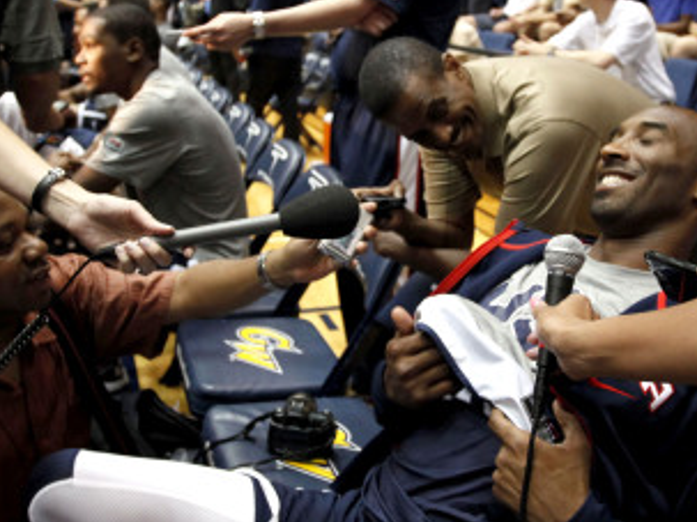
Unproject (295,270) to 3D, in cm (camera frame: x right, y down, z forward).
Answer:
(-12, 2, 190)

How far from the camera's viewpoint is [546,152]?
2.15 m

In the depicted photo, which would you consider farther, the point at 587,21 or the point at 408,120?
the point at 587,21

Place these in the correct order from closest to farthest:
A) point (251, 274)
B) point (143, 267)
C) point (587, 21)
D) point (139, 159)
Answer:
point (143, 267) < point (251, 274) < point (139, 159) < point (587, 21)

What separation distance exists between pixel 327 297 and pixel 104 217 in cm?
315

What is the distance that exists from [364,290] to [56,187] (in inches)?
56.6

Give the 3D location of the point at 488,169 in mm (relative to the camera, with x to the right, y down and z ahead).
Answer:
(453, -295, 2501)

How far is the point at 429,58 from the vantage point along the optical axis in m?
2.37

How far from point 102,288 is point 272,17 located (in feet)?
4.37

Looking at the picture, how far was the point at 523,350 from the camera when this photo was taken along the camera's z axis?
1400 millimetres

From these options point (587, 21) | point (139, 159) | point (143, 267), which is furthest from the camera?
point (587, 21)

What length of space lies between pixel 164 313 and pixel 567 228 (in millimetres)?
1152

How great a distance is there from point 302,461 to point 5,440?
665 mm

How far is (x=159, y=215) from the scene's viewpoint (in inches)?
126

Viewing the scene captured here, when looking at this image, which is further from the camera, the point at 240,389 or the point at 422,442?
the point at 240,389

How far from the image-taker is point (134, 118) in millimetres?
2988

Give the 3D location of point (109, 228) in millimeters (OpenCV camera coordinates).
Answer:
(-457, -61, 1587)

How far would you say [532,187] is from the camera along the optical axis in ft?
7.10

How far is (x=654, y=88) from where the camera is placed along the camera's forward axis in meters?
4.11

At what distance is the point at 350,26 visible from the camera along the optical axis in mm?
2976

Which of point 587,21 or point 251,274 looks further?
point 587,21

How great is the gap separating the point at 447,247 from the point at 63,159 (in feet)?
5.83

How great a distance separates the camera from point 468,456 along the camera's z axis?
1.41m
